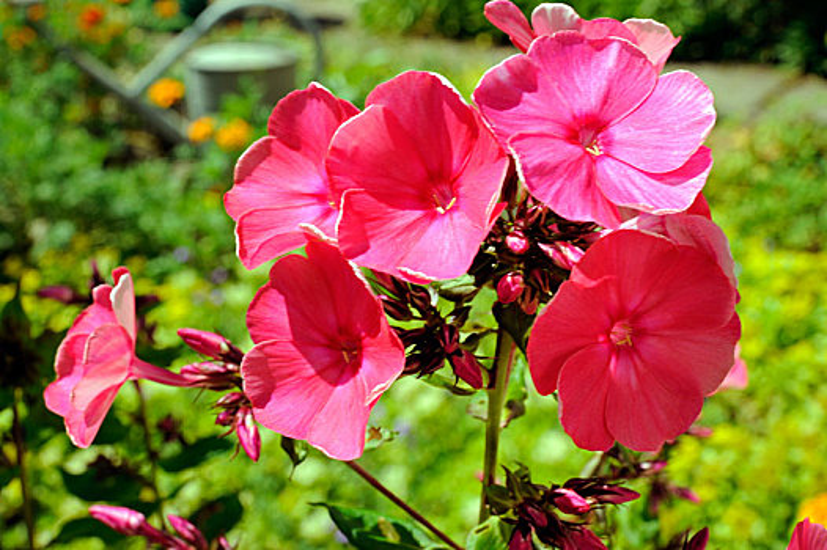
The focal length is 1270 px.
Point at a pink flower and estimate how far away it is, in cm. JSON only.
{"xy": [599, 126], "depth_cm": 16.7}
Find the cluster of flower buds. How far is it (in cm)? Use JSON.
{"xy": [220, 382], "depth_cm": 19.5}
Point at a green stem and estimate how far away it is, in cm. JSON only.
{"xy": [496, 412], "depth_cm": 19.3}
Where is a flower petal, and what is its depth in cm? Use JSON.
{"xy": [664, 124], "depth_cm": 16.4}
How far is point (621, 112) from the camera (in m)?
0.166
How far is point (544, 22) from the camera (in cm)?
17.2
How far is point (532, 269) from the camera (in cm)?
17.1
